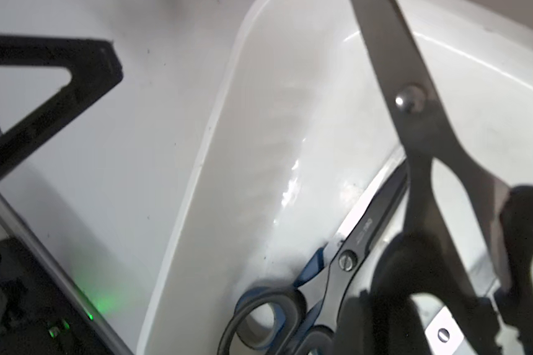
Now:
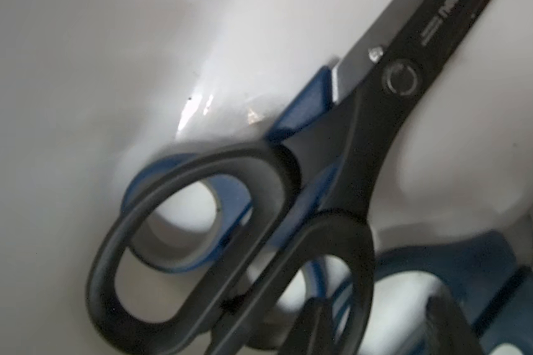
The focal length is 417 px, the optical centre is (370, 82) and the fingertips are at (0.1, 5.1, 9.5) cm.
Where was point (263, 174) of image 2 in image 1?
[290, 305]
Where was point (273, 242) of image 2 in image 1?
[292, 336]
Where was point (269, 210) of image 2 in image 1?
[290, 319]
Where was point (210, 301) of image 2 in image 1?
out of view
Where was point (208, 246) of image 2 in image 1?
[270, 337]
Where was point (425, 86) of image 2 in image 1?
[360, 261]
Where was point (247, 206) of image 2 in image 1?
[285, 320]
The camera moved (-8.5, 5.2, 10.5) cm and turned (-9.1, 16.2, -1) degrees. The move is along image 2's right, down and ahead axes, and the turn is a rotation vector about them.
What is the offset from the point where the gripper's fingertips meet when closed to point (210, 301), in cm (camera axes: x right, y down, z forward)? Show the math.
Same point in image 1: out of view, so can't triangulate
Depth by eye ≈ 10.9 cm
Right of the camera ≈ -4.2 cm
Down from the camera ≈ 5.4 cm
Offset = (right, down, depth) − fingertips = (-4.2, 5.4, 10.9) − (0.1, 5.1, 9.5) = (-4.3, 0.3, 1.4) cm
Is that point where the fingertips would close? maybe
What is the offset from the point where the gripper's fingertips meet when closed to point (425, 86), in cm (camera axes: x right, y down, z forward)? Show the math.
Same point in image 1: (360, 261)
Lens distortion: small
Without the rotation = (360, 261) rotated by (9.1, -16.2, 1) degrees = (239, 192)
Shift in x = 239 − 425 = -186 px
Pixels from centre = 239 − 370 = -131 px
Depth = (focal length × move right − pixels from centre × move ahead) / shift = (417 × (-8.5) − (-131) × 10.5) / (-186) = (-3544.5 − (-1375.5)) / (-186) = -2169 / (-186) = 11.7 cm
Right of the camera = (x − centre x) × depth / focal length = (425 − 370) × 11.7 / 417 = 1.5 cm
Down from the camera = (y − centre y) × depth / focal length = (86 − 82) × 11.7 / 417 = 0.1 cm
Offset = (right, down, depth) − fingertips = (1.5, 0.1, 11.7) − (0.1, 5.1, 9.5) = (1.4, -5.0, 2.2) cm
Is that point where the fingertips would close? no
